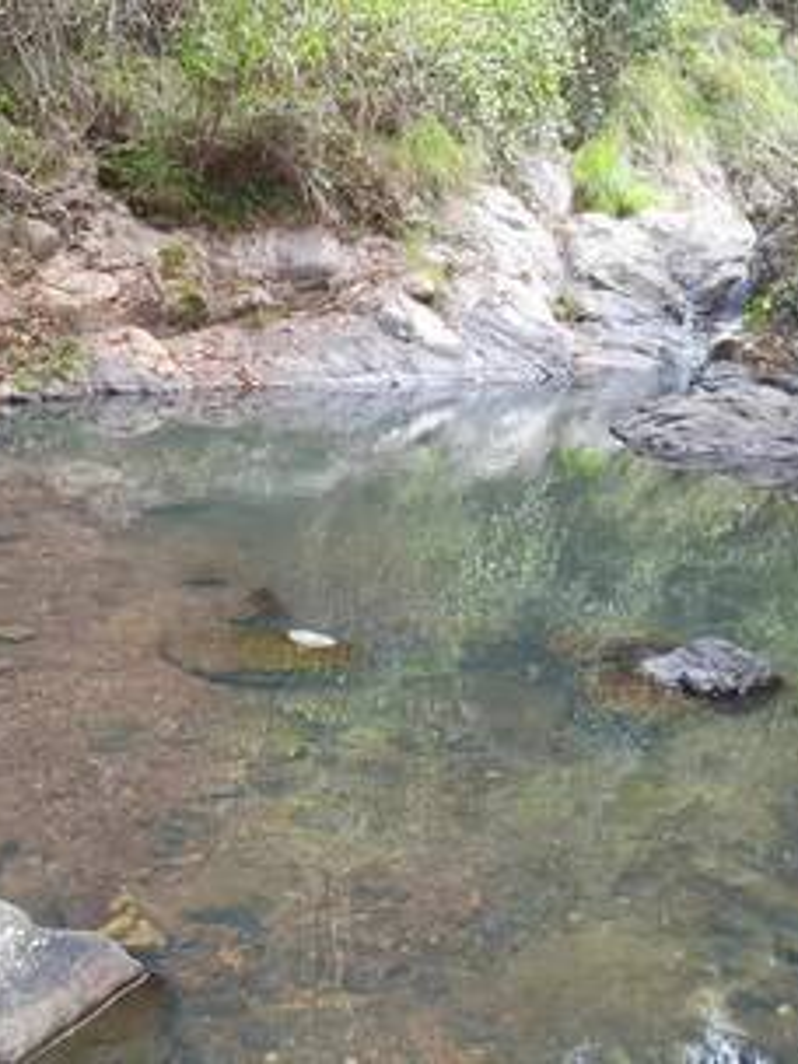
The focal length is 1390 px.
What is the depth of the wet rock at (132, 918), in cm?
348.1
